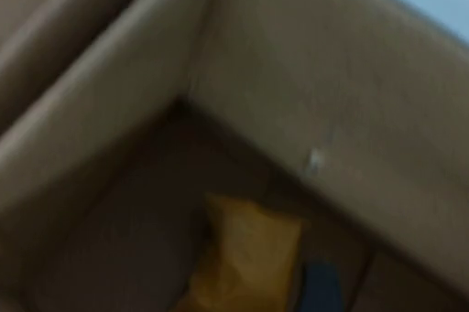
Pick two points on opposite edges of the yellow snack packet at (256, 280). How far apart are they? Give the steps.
Real span ≈ 5.9 cm
Opposite edges: (199, 261), (290, 291)
Span in the image = sqrt((290 - 199)^2 + (291 - 261)^2) = 96 px
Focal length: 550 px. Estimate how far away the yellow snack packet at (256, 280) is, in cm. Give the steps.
Distance = focal length * real span / span in the image = 550 * 5.9 / 96 = 33.8 cm
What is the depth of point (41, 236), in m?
0.279
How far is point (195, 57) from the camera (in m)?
0.327
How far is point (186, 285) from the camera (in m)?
0.347
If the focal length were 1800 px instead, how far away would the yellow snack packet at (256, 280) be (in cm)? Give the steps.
Distance = focal length * real span / span in the image = 1800 * 5.9 / 96 = 110.6 cm
